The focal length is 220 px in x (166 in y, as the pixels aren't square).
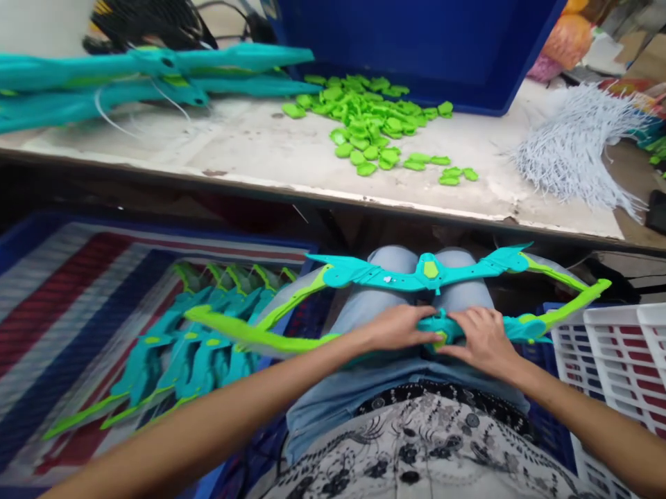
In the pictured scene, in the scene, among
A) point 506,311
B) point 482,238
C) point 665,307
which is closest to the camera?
point 665,307

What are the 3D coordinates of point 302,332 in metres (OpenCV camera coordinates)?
(-0.081, 0.327, 0.768)

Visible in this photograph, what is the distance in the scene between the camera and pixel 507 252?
330 millimetres

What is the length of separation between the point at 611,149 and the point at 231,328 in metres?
0.924

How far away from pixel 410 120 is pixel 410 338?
0.543 meters

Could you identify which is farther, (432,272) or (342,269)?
(342,269)

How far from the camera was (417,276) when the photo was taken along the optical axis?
36.3cm

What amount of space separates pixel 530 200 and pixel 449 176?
170 mm

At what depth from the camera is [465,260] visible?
1.253ft

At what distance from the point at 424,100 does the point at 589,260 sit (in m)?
0.976

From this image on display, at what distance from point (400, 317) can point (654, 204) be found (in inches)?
24.89

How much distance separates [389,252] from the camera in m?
0.444

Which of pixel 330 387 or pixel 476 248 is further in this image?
pixel 476 248

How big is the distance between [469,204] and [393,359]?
364 millimetres

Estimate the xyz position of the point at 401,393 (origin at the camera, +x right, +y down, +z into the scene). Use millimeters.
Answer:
(85, 259, 293)

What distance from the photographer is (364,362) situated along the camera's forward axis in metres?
0.359

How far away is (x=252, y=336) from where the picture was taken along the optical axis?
37.0 centimetres

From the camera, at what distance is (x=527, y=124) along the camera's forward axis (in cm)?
40.6

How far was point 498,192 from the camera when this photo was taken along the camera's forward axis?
1.092 ft

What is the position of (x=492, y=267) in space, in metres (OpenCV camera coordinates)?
(0.272, 0.046, 0.331)

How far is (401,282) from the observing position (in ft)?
1.208

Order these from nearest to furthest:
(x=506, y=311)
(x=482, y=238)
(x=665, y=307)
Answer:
(x=665, y=307)
(x=482, y=238)
(x=506, y=311)

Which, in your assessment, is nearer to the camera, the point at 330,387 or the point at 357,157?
the point at 330,387
